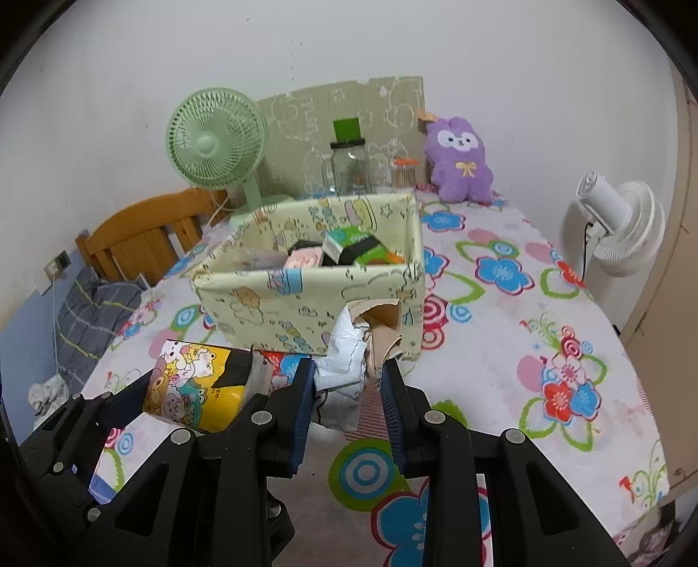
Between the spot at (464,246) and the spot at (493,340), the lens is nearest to the spot at (493,340).
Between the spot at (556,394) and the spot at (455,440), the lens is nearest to the spot at (455,440).
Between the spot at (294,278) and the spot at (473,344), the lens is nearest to the spot at (294,278).
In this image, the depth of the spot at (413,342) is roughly 21 cm.
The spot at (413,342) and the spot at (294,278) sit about 10 cm from each other.
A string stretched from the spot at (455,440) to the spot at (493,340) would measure 19 cm.
